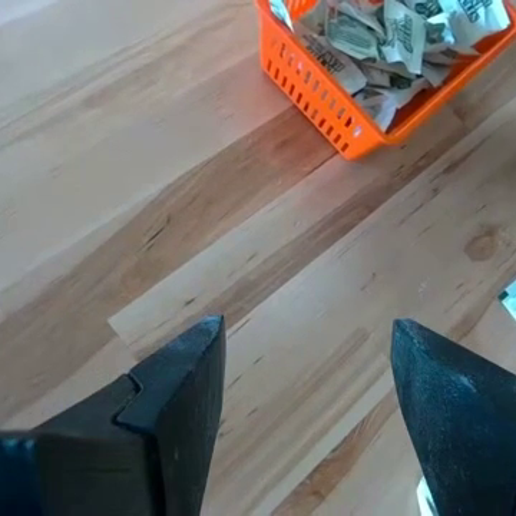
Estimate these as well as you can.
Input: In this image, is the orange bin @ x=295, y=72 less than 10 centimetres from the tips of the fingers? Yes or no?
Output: No
